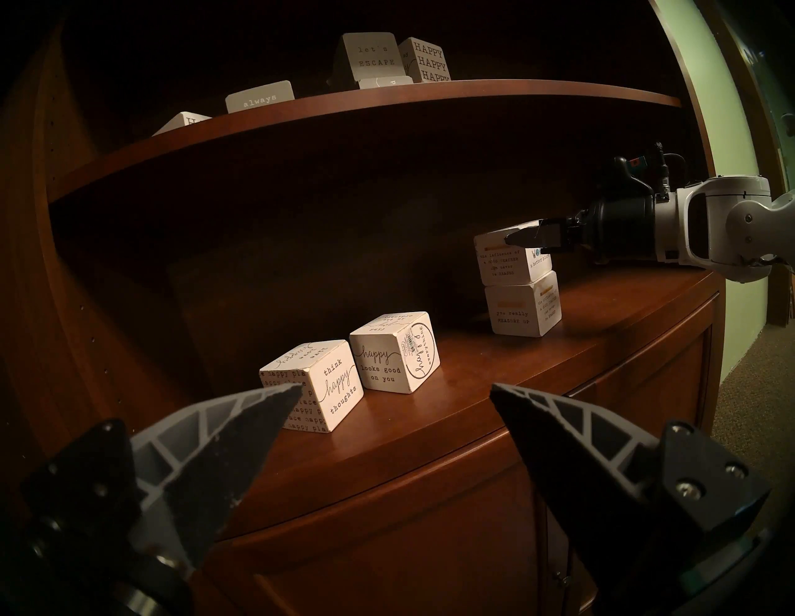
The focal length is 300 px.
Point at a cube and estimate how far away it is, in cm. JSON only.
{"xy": [324, 366], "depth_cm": 31.6}
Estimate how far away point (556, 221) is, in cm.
32.0
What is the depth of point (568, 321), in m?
0.419
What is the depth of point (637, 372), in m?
0.354
